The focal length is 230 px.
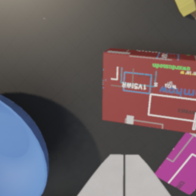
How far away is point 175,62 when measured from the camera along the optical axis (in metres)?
0.209

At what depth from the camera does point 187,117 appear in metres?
0.224

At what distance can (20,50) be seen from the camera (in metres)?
0.291

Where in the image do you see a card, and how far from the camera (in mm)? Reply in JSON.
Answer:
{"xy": [192, 161], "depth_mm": 268}

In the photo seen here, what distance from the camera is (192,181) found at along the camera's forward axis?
278 mm

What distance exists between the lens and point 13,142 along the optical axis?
345 millimetres

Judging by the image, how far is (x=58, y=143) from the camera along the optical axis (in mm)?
325

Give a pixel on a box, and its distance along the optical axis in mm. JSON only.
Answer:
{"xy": [156, 88], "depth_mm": 224}

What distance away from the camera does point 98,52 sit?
0.260 meters

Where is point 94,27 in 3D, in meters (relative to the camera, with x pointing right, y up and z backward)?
(-0.003, 0.075, -0.251)

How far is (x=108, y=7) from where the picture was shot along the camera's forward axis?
0.784ft
